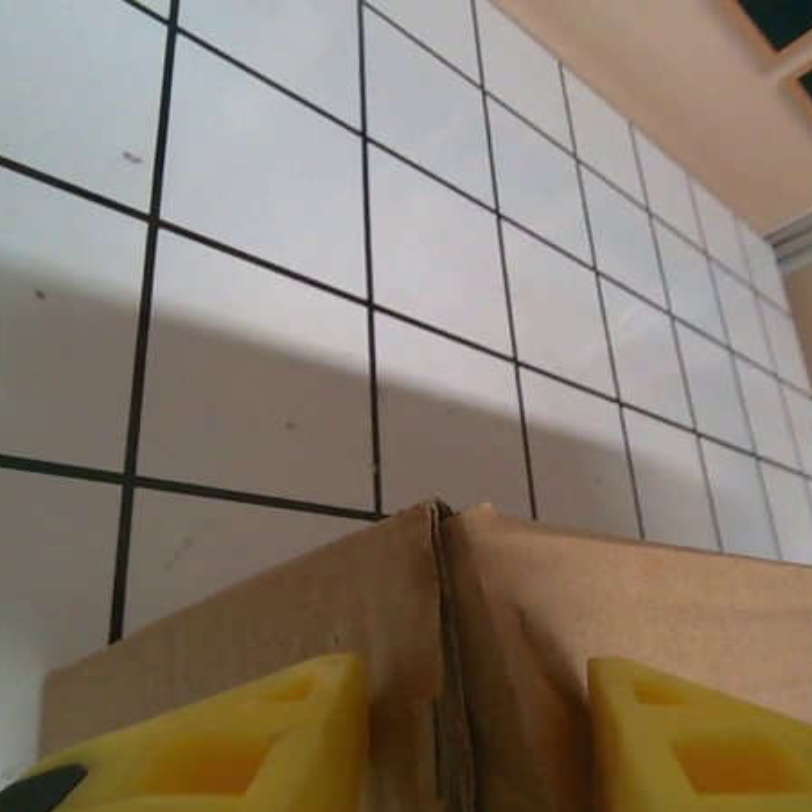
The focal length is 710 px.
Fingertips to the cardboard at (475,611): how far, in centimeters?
1.2 centimeters
